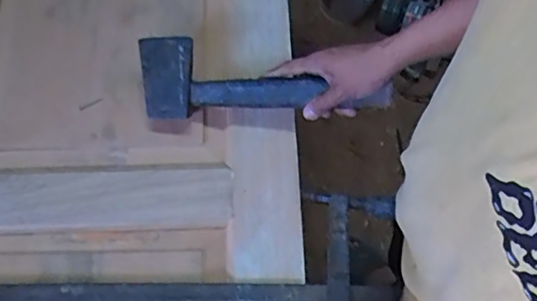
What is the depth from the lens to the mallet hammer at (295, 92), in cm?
71.9
